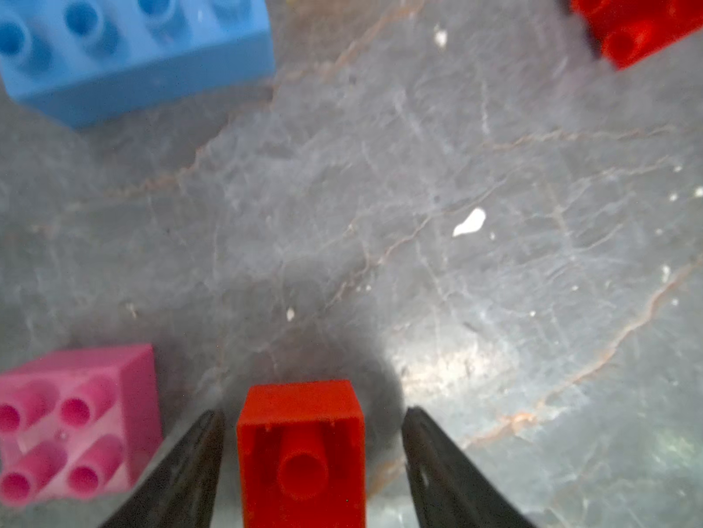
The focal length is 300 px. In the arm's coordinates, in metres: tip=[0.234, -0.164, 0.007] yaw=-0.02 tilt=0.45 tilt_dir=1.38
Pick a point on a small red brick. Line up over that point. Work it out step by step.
Small red brick: pixel (301, 452)
Where the gripper would land: (312, 433)
Error right in the image ≈ -0.004 m
Error up in the image ≈ 0.007 m (as if seen from straight overhead; perspective puts the point's pixel below the landing spot)
Image right, in the arm's axes = (cos(yaw), sin(yaw)) = (cos(-0.02), sin(-0.02)) = (1.000, -0.020)
Image up, in the arm's axes = (-sin(yaw), cos(yaw)) = (0.020, 1.000)
Move = error right × image right + error up × image up = -0.004 × (1.000, -0.020) + 0.007 × (0.020, 1.000) = (-0.004, 0.007) m
Goal = tip + move = (0.234, -0.164) + (-0.004, 0.007) = (0.230, -0.157) m
Length of the move = √((-0.004)² + 0.007²) = 0.008 m
Lined up to begin with (within 0.02 m)? 0.008 < 0.02, so yes
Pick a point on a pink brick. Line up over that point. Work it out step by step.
Pink brick: pixel (74, 425)
Where the gripper would land: (312, 433)
Error right in the image ≈ -0.058 m
Error up in the image ≈ 0.016 m
Image right, in the arm's axes = (cos(yaw), sin(yaw)) = (cos(-0.02), sin(-0.02)) = (1.000, -0.020)
Image up, in the arm's axes = (-sin(yaw), cos(yaw)) = (0.020, 1.000)
Move = error right × image right + error up × image up = -0.058 × (1.000, -0.020) + 0.016 × (0.020, 1.000) = (-0.058, 0.017) m
Goal = tip + move = (0.234, -0.164) + (-0.058, 0.017) = (0.176, -0.147) m
Length of the move = √((-0.058)² + 0.017²) = 0.060 m
Lined up to begin with (within 0.02 m)? 0.060 ≥ 0.02, so no
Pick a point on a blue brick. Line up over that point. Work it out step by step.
Blue brick: pixel (130, 59)
Where the gripper would land: (312, 433)
Error right in the image ≈ -0.044 m
Error up in the image ≈ 0.097 m
Image right, in the arm's axes = (cos(yaw), sin(yaw)) = (cos(-0.02), sin(-0.02)) = (1.000, -0.020)
Image up, in the arm's axes = (-sin(yaw), cos(yaw)) = (0.020, 1.000)
Move = error right × image right + error up × image up = -0.044 × (1.000, -0.020) + 0.097 × (0.020, 1.000) = (-0.042, 0.098) m
Goal = tip + move = (0.234, -0.164) + (-0.042, 0.098) = (0.192, -0.066) m
Length of the move = √((-0.042)² + 0.098²) = 0.107 m
Lined up to begin with (within 0.02 m)? 0.107 ≥ 0.02, so no
